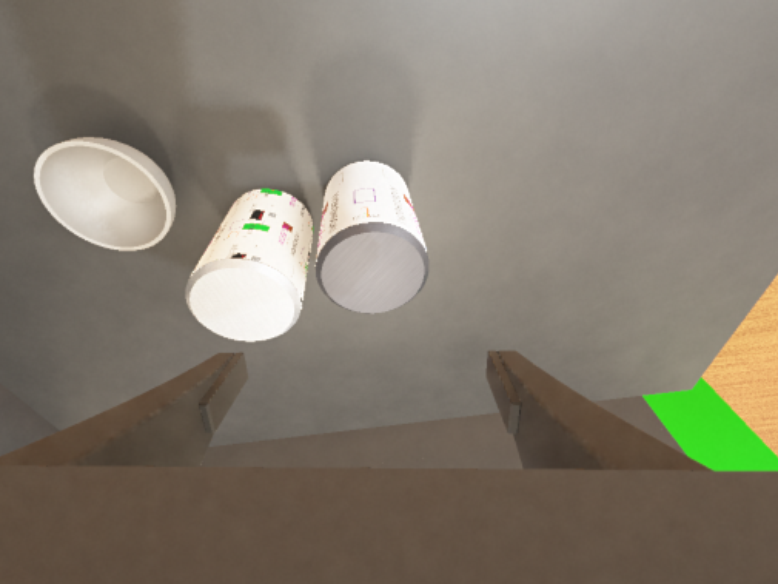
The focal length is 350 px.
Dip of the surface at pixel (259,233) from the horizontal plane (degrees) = 90
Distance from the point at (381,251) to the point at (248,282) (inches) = 3.4
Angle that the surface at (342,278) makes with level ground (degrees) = 0
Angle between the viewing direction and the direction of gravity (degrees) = 42
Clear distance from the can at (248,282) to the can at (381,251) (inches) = 0.6
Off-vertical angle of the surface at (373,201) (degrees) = 0
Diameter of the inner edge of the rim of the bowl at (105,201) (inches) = 3.2
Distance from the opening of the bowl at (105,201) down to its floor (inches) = 1.4
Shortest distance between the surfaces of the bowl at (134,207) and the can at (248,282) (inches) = 1.4
